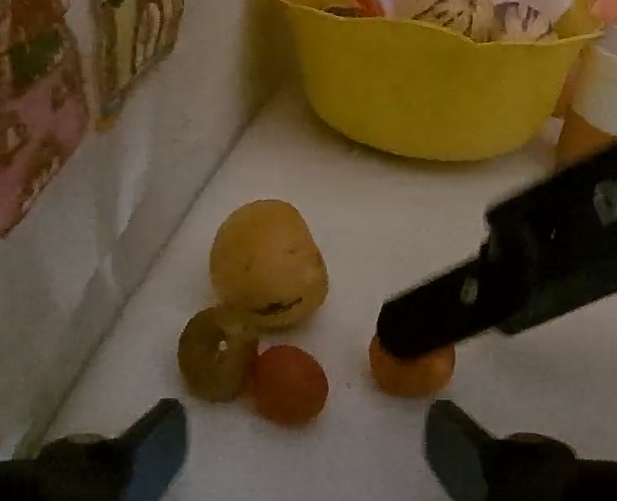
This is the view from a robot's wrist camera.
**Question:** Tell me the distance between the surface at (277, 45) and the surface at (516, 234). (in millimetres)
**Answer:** Somewhere around 328 millimetres.

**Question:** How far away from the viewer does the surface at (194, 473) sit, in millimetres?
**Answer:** The depth is 164 millimetres.

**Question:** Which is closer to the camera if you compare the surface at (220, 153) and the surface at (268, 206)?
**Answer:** The surface at (268, 206) is the nearer one.

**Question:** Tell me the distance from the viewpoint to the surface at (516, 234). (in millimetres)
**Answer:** Somewhere near 106 millimetres.

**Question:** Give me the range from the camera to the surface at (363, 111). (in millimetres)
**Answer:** It's 324 millimetres away.

